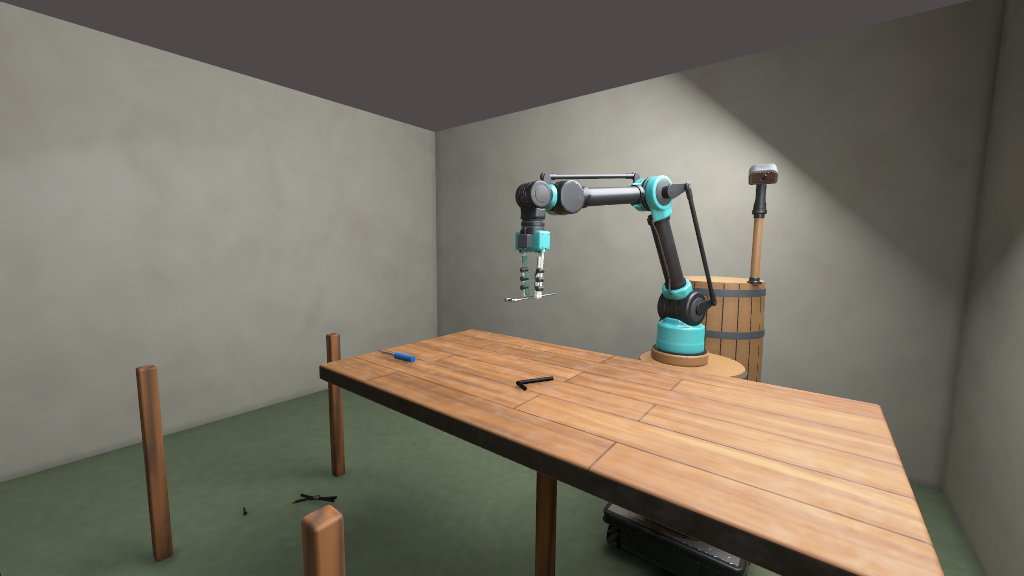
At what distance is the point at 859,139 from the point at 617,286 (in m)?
1.500

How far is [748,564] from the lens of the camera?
1.360 meters

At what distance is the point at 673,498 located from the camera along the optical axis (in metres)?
0.614

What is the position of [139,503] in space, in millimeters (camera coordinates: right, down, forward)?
(-1664, 962, 1771)

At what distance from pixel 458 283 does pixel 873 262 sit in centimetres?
297.4

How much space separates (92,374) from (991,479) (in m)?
4.056

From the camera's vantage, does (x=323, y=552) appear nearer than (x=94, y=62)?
Yes

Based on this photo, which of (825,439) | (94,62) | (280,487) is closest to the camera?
(825,439)

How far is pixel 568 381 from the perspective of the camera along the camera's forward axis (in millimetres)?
1138

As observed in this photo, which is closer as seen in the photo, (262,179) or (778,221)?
(778,221)

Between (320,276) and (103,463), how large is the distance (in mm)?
1564

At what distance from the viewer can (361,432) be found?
2.457 metres

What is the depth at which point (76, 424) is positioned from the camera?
2.103m

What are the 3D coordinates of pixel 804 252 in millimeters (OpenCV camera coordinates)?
(1601, -194, 2171)

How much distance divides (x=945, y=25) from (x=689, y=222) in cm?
134.6

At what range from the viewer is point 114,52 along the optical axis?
211.4cm

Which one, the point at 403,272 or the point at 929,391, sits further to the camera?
the point at 403,272

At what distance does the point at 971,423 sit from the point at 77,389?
13.863ft

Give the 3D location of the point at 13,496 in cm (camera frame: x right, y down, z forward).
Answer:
(-227.7, 95.2, 181.2)

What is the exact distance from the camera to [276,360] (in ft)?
9.411

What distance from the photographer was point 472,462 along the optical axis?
6.988ft

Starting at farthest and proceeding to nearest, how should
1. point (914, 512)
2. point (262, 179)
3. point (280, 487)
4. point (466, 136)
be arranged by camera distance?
1. point (466, 136)
2. point (262, 179)
3. point (280, 487)
4. point (914, 512)

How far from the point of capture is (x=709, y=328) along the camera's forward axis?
163.9 cm
